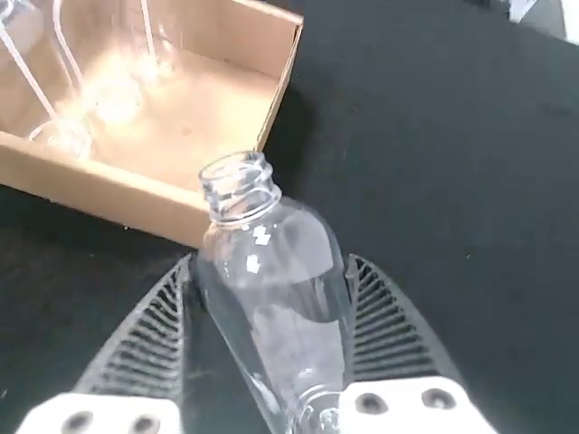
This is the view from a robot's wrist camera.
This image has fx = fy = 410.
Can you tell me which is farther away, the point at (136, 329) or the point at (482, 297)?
The point at (482, 297) lies farther out.
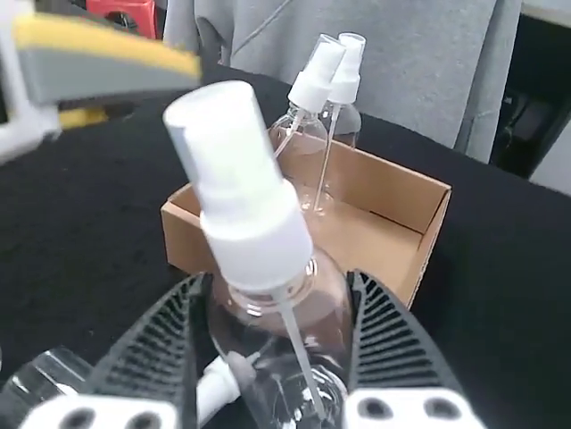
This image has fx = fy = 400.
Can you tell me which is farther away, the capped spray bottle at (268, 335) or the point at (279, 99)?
The point at (279, 99) lies farther out.
